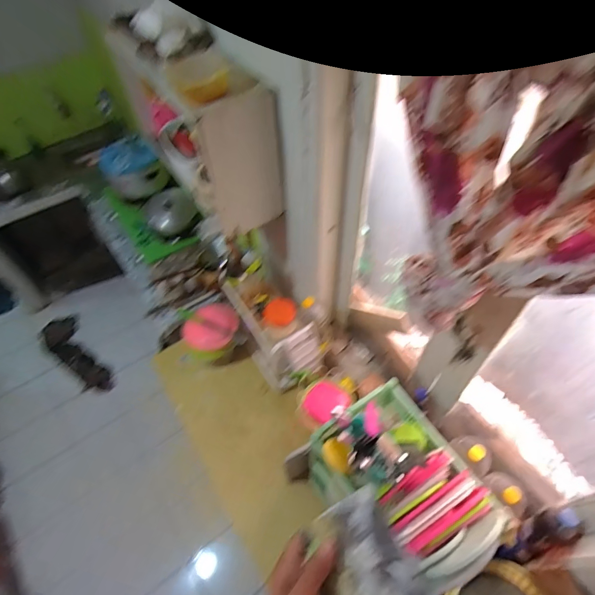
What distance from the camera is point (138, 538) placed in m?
2.02

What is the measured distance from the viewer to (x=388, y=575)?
0.36 m

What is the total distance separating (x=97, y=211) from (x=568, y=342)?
271.8 centimetres

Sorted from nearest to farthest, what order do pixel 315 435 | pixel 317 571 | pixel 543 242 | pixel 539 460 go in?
1. pixel 317 571
2. pixel 543 242
3. pixel 315 435
4. pixel 539 460

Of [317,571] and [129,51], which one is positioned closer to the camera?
[317,571]

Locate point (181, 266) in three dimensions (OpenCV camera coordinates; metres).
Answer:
(-0.569, -0.153, 1.818)

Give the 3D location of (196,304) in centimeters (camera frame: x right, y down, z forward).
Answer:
(-47.9, 3.1, 176.2)

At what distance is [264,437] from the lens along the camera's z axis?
1.60 meters

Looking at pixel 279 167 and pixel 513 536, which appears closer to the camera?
pixel 513 536

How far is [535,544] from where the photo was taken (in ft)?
3.03

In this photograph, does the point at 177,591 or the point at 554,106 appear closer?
the point at 554,106

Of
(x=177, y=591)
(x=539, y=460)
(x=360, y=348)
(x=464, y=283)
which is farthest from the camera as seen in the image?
(x=177, y=591)

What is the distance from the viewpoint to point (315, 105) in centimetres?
81.6

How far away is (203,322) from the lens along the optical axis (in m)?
1.48

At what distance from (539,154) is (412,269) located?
309 mm

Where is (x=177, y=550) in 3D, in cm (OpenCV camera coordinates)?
(-63.3, 133.4, 195.5)

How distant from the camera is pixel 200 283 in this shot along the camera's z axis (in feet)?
5.82

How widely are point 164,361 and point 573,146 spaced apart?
5.371ft

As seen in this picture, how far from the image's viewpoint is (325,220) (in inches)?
41.65

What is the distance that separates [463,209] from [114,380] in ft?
8.57

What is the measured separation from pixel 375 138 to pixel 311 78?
0.19 metres

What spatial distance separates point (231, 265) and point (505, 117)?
0.93 metres

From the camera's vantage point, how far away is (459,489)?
76.9 centimetres
